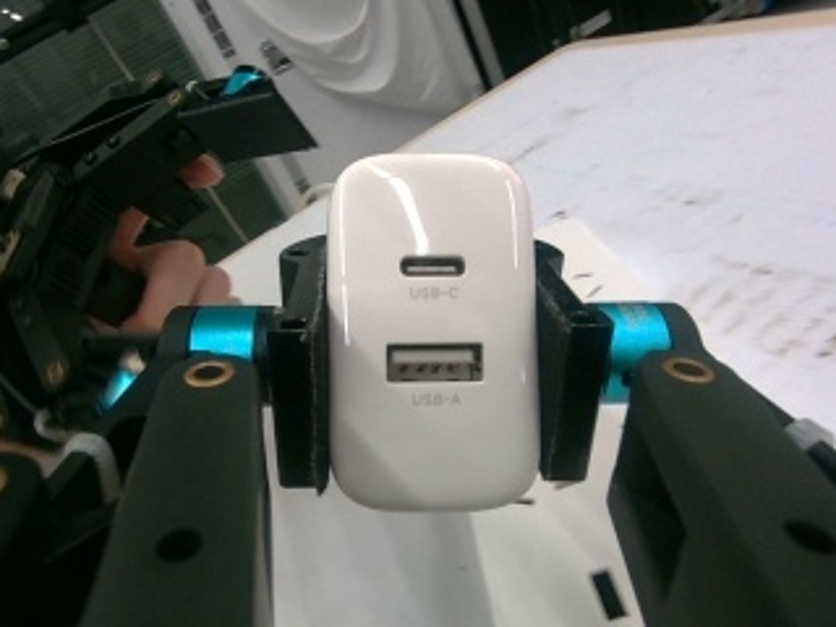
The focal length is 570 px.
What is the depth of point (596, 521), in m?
0.152
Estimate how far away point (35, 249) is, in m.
0.175
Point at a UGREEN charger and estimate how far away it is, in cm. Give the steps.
Location: (434, 403)
Endpoints: (429, 154), (435, 507)
Apparent size = √((435 - 429)² + (507 - 154)²) = 353 px
Real size ≈ 6.0 cm
Distance = focal length × real size / apparent size = 570 × 6.0 / 353 = 9.7 cm
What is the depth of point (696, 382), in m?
0.073
